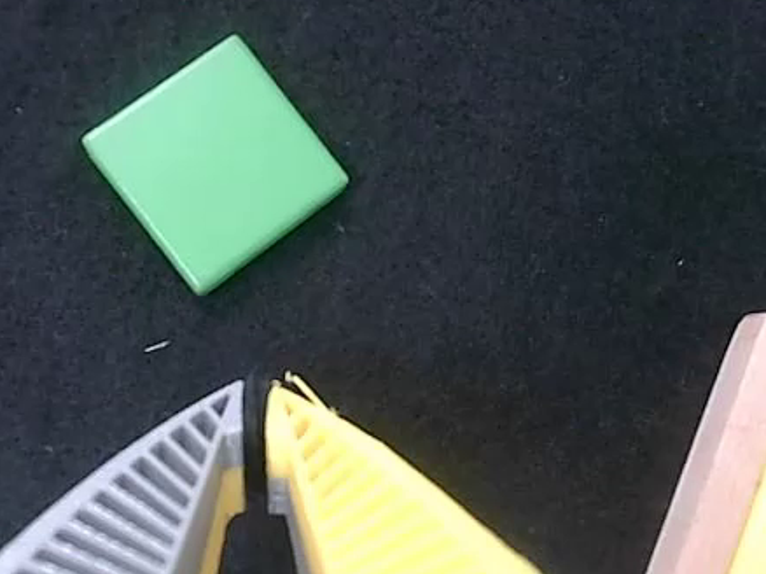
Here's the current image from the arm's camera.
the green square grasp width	1.4 inches
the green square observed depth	5.7 inches
